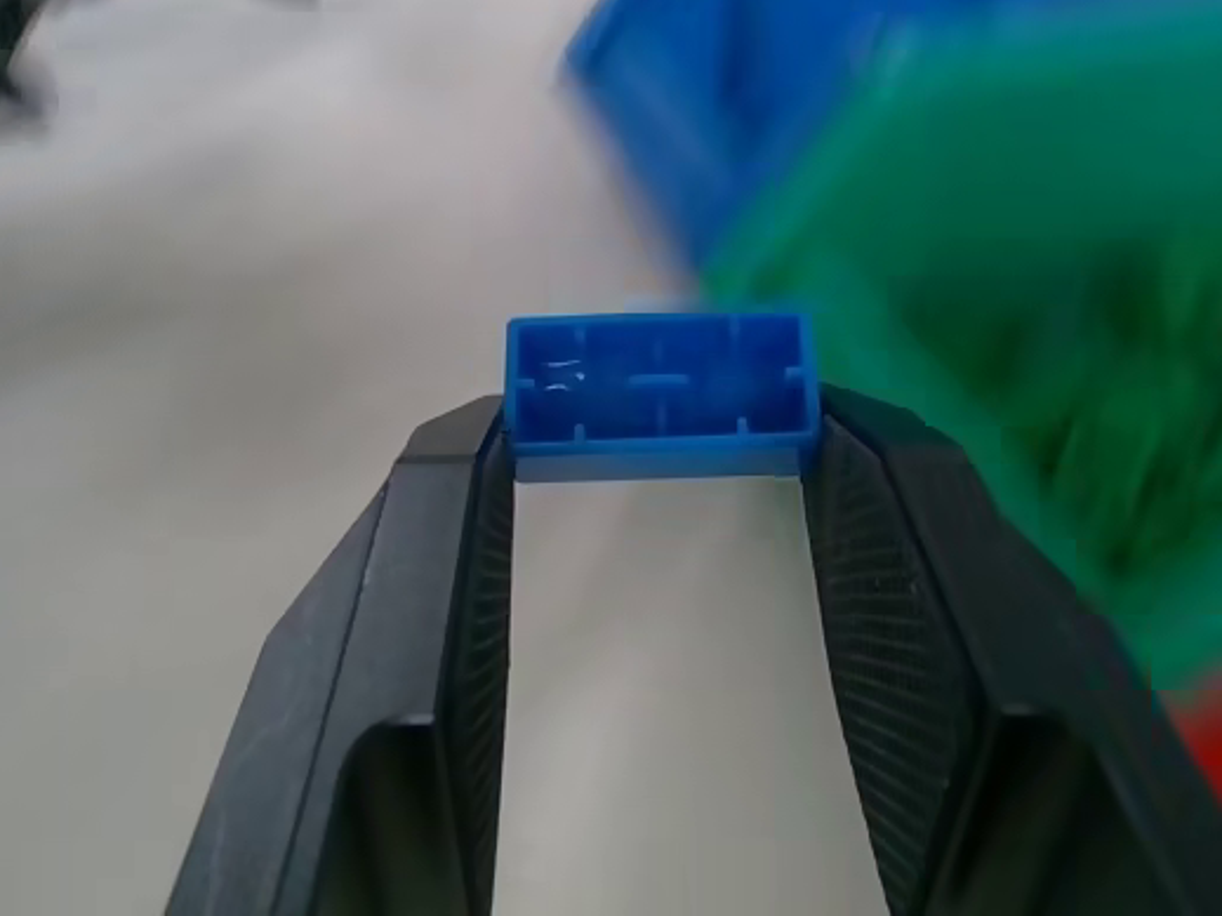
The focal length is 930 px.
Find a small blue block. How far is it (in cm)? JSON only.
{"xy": [662, 396], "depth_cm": 9.7}
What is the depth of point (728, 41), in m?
0.287
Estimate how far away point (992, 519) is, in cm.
6.9
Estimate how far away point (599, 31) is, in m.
0.261
